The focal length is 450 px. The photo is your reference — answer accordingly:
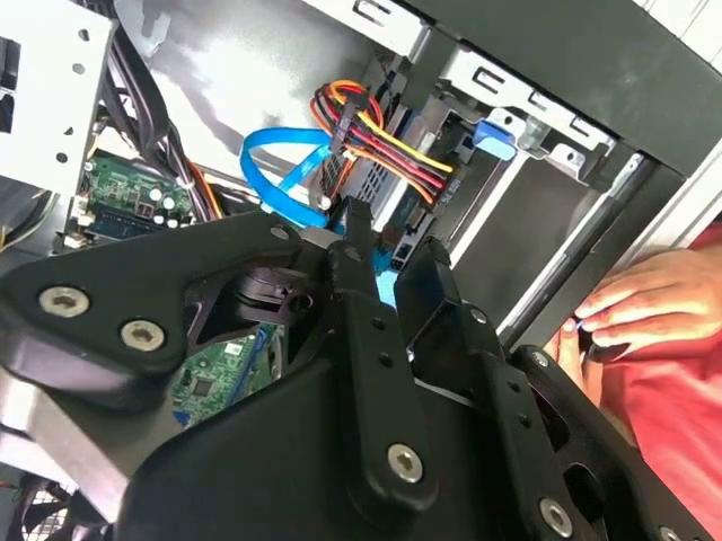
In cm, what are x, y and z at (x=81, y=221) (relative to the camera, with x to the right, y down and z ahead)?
(-17.8, -3.0, 28.5)

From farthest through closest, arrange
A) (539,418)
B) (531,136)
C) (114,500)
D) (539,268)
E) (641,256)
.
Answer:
(641,256) > (539,268) > (531,136) > (539,418) > (114,500)

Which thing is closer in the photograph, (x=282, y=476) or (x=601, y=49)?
(x=282, y=476)

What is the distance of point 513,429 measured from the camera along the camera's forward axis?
7.9 centimetres

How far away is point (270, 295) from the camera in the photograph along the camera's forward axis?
11.2 centimetres

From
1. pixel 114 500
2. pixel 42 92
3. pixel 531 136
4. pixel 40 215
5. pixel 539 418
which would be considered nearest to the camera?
pixel 114 500

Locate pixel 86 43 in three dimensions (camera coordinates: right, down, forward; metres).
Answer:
(-0.081, -0.067, 0.132)

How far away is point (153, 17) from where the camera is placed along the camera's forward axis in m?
0.22

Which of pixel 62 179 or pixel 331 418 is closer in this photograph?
pixel 331 418

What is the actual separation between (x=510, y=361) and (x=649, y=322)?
37.1 centimetres

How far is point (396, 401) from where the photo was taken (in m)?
0.07

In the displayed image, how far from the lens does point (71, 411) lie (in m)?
0.06

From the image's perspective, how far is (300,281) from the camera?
0.11 meters

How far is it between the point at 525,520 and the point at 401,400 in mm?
24

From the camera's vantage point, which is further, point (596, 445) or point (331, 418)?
point (596, 445)

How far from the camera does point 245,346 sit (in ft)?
1.30

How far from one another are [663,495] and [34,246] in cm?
37.9

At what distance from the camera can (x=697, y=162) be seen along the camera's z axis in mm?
184

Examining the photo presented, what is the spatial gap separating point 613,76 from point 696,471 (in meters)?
0.62

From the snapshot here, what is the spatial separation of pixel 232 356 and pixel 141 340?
35.1 cm

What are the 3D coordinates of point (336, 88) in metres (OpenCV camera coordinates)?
(-0.009, -0.075, 0.185)

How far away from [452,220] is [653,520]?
142 mm

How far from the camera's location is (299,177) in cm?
26.4
